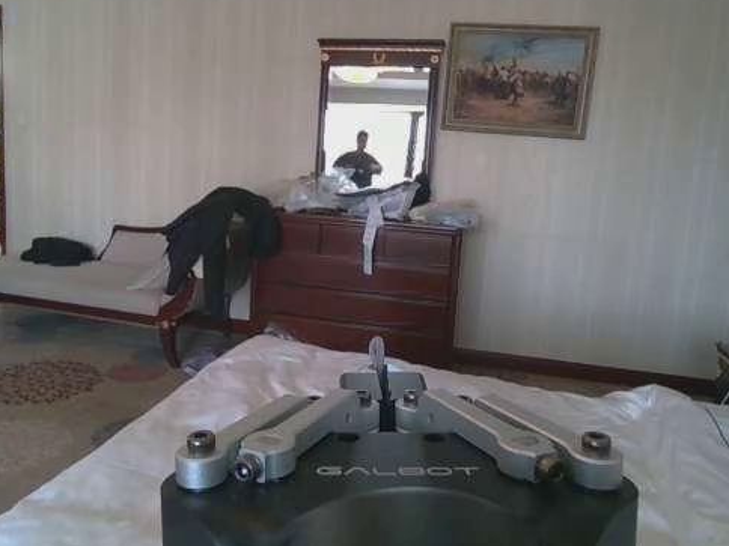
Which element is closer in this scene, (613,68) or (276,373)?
(276,373)

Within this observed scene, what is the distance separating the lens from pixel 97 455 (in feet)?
3.589

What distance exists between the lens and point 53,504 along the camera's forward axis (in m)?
0.944

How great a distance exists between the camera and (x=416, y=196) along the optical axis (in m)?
3.377

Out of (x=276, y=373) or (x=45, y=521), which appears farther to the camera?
(x=276, y=373)

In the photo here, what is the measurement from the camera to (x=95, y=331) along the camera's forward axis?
12.250 ft

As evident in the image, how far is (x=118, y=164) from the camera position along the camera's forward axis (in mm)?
4002

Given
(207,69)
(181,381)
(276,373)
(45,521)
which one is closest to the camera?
(45,521)

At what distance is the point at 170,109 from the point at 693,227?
10.761 ft

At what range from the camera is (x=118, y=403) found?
2773 millimetres

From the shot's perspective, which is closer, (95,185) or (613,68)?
(613,68)

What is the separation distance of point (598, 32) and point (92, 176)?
133.06 inches

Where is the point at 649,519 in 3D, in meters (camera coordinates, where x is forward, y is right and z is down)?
(1.049, 0.496, 0.429)

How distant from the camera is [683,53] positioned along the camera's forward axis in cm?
315.5

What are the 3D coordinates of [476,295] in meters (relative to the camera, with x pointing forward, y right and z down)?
(3.629, 0.683, 0.136)

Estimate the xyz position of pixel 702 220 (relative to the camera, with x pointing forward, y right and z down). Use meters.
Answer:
(3.280, 1.871, -0.293)

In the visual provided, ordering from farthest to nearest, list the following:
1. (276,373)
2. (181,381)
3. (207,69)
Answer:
1. (207,69)
2. (181,381)
3. (276,373)

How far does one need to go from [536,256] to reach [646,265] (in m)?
0.605

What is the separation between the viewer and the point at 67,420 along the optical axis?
8.415 ft

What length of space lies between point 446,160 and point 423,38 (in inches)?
28.79

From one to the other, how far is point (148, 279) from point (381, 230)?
1.351m

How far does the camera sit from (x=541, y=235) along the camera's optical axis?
3.485 m

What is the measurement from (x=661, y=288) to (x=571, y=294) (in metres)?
0.490
